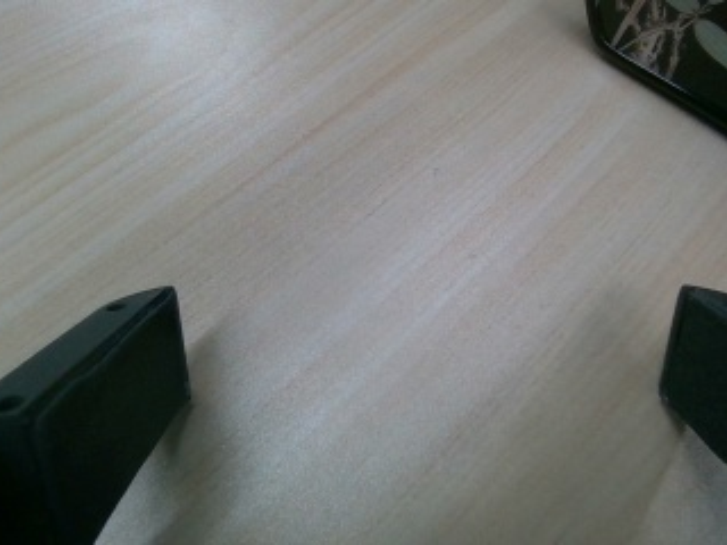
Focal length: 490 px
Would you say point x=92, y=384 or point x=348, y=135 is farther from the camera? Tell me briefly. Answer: Point x=348, y=135 sits farther back.
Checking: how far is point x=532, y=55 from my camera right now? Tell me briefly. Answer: I'd say 141 millimeters.
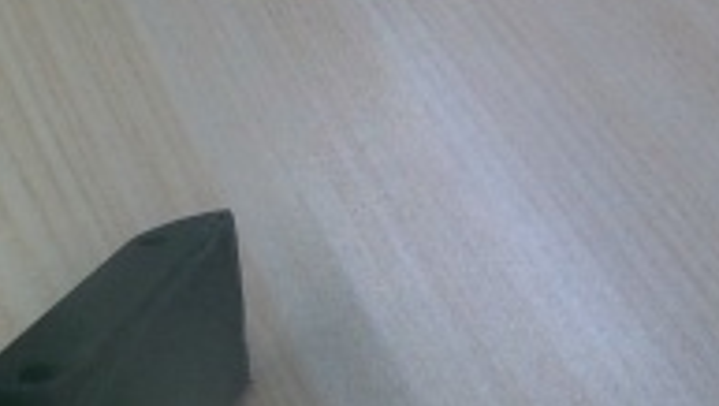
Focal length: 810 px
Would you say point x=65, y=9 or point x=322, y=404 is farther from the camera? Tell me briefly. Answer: Point x=65, y=9 sits farther back.
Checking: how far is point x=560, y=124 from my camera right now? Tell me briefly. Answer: I'd say 116 millimeters.
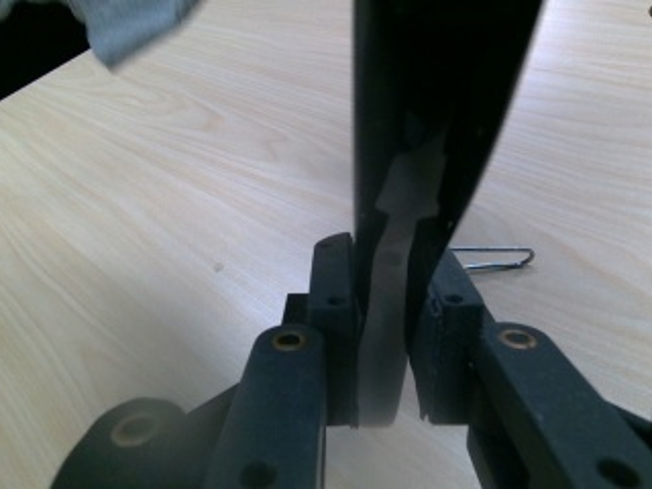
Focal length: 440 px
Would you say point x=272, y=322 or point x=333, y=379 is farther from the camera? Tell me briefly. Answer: Point x=272, y=322 sits farther back.
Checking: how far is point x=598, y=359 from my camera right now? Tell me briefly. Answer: I'd say 178 millimeters.
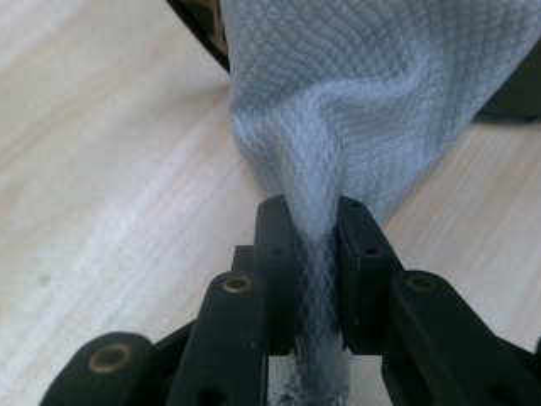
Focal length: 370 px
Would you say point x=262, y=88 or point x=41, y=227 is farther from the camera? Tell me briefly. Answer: Point x=41, y=227 sits farther back.
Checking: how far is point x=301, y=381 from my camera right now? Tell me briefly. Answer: I'd say 81 millimeters.
